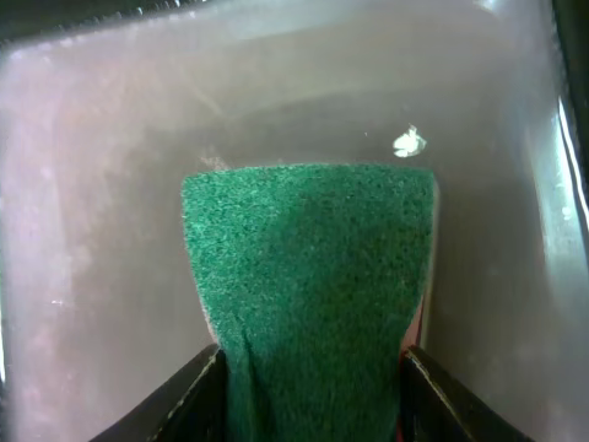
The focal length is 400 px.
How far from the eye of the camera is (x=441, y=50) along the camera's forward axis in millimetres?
106

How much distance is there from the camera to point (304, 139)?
0.367ft

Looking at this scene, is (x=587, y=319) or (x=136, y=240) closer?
(x=587, y=319)

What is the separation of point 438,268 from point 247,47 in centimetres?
8.2

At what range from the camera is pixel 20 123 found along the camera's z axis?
126mm

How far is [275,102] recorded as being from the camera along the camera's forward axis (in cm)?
11.4

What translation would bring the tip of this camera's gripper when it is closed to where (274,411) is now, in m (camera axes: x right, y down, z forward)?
(-0.008, 0.006, -0.011)

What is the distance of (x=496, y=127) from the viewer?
104 millimetres

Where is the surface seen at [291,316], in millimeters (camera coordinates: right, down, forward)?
(-1, 20, 84)

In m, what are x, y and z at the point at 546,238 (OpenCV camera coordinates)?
(0.066, 0.005, 0.101)

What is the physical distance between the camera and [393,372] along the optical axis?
0.275ft

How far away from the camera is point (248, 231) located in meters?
0.09

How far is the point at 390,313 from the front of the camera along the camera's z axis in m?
0.08

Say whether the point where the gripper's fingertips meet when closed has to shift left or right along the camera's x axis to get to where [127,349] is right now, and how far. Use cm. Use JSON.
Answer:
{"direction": "left", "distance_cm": 5.3}

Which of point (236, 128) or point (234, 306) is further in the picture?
point (236, 128)

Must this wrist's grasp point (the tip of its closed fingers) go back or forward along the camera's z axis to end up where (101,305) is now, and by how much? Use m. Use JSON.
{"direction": "forward", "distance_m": 0.025}

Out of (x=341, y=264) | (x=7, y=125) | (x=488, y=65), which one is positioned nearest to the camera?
(x=341, y=264)

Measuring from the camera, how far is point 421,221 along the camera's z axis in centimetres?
8.3

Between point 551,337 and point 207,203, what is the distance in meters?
0.09

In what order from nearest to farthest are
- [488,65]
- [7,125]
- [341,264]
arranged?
1. [341,264]
2. [488,65]
3. [7,125]

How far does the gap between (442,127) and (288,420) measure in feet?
0.27

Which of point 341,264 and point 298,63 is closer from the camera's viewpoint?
point 341,264

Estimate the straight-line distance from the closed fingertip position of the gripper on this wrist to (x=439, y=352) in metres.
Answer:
0.04

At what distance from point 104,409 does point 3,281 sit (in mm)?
50

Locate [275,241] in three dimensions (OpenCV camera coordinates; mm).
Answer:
(-4, 4, 84)
